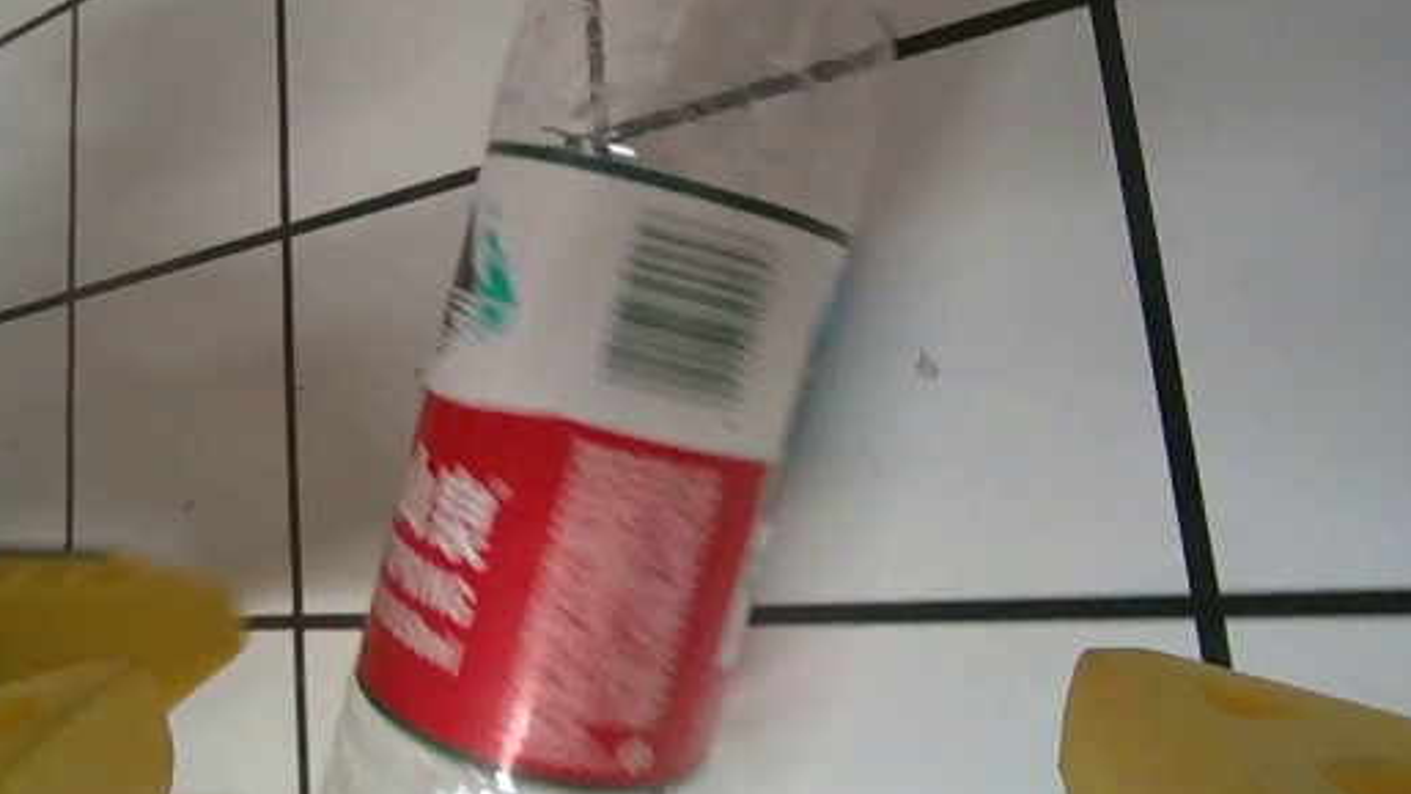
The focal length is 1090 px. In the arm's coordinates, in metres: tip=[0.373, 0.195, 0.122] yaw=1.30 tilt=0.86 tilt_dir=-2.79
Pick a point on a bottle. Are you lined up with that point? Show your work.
Bottle: at (684, 116)
Where the gripper would land if it went straight down: (974, 617)
Error right in the image ~ -0.023 m
Error up in the image ~ 0.078 m
Image right, in the arm's axes = (cos(yaw), sin(yaw)) = (cos(1.30), sin(1.30)) = (0.267, 0.964)
Image up, in the arm's axes = (-sin(yaw), cos(yaw)) = (-0.964, 0.267)
Move = error right * image right + error up * image up = -0.023 * (0.267, 0.964) + 0.078 * (-0.964, 0.267) = (-0.081, -0.001) m
New position = tip + move = (0.373, 0.195) + (-0.081, -0.001) = (0.292, 0.194) m
Distance to move = sqrt((-0.081)**2 + (-0.001)**2) = 0.081 m
Lined up (within 0.02 m)? 0.081 >= 0.02, so no
